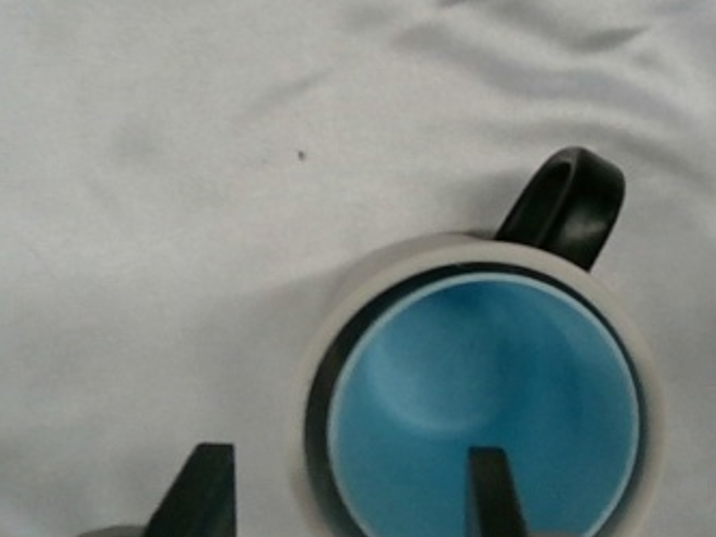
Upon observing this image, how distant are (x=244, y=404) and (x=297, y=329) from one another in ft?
0.104

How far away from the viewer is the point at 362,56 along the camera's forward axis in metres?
0.277

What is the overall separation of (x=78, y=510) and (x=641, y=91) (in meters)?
0.241

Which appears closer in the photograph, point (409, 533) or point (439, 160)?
point (409, 533)

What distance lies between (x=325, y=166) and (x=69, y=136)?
0.086 m

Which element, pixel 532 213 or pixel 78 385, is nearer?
pixel 532 213

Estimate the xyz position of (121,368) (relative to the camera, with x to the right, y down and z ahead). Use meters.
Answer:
(-0.080, 0.033, 0.291)

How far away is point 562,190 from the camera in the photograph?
0.744 feet

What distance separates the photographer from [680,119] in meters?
0.278

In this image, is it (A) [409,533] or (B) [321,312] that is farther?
(B) [321,312]

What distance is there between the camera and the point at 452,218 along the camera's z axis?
28.3 cm

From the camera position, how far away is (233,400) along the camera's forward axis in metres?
0.292

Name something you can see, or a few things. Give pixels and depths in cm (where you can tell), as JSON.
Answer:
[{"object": "blue cup", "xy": [480, 404], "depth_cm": 26.8}, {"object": "white mug", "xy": [416, 254]}]

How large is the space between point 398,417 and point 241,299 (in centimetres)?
6.7

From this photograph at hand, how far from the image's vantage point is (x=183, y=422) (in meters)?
0.293

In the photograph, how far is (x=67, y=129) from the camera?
28.1 centimetres

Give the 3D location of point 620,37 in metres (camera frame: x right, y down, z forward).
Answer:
(0.090, -0.079, 0.275)

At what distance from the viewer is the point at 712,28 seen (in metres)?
0.274
